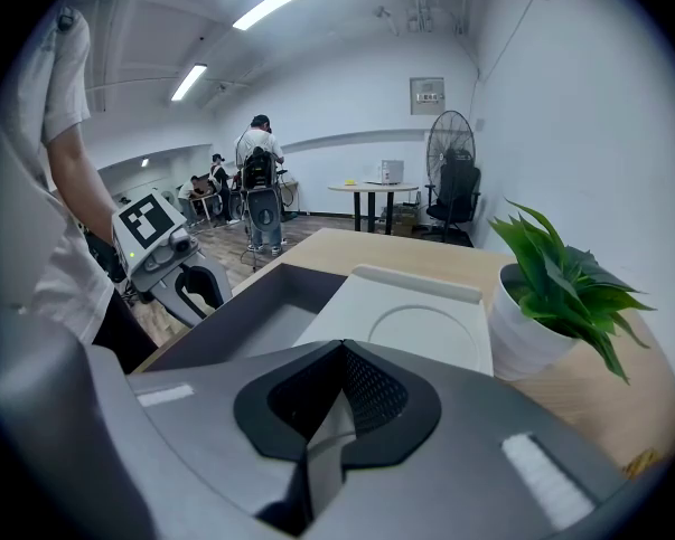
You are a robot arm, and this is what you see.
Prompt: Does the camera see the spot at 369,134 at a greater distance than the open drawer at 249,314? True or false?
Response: True

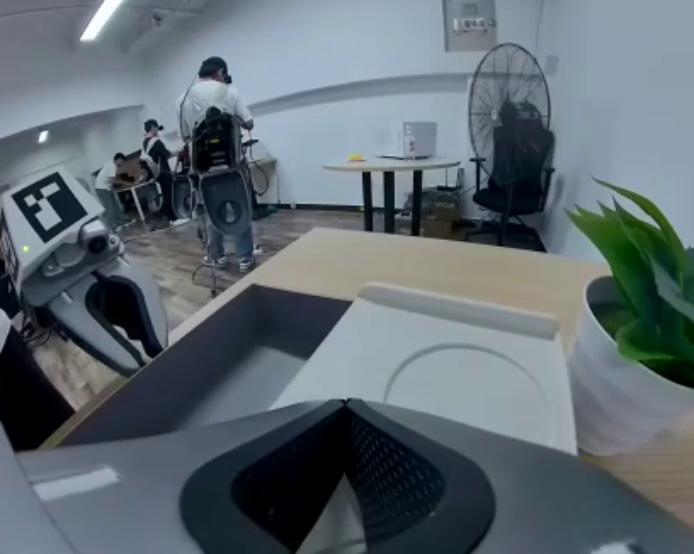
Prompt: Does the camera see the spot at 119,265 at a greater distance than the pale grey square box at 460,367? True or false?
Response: True

